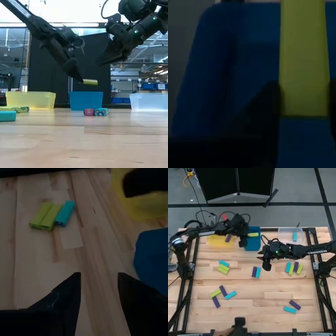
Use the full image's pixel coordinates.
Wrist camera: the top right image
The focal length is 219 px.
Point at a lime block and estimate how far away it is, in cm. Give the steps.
Pixel: (302, 44)
Opposite edges: (279, 48), (327, 49)
Span in the image = sqrt((327 - 279)^2 + (49 - 48)^2) = 48 px
Actual span ≈ 2.3 cm
Depth = focal length * actual span / span in the image = 219 * 2.3 / 48 = 10.5 cm
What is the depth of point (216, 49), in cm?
20.4
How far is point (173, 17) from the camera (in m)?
1.355
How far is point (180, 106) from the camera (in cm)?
16.5
